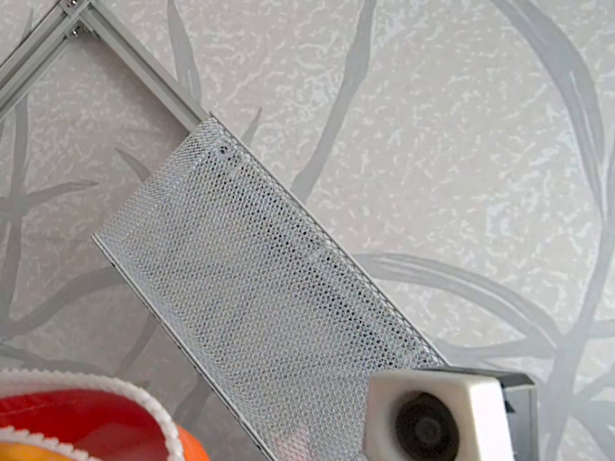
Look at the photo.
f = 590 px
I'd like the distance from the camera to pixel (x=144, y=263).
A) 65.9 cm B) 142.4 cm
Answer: A
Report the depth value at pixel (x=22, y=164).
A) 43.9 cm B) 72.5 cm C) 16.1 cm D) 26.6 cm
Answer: B
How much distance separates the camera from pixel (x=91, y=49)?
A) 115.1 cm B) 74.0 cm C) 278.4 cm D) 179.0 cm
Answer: B
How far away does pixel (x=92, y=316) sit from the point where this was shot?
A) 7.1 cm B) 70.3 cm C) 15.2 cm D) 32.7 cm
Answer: B
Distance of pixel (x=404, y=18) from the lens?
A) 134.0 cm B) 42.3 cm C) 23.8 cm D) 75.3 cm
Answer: D
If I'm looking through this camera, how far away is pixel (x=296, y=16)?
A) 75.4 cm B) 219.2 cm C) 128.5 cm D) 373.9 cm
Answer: A
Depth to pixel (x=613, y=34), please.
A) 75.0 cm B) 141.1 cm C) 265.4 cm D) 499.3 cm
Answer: A
